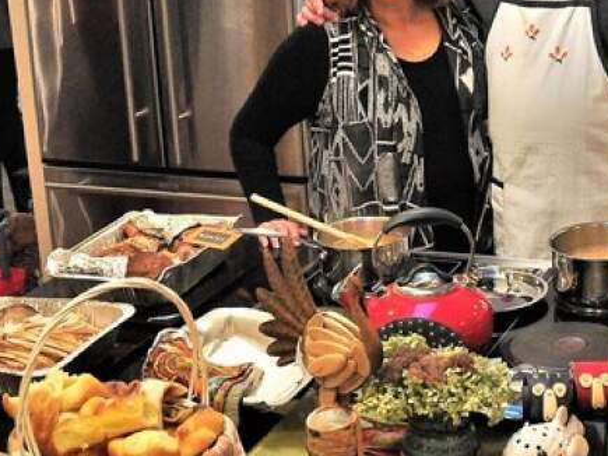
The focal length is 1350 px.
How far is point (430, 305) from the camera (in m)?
1.853
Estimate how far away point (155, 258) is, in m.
2.232
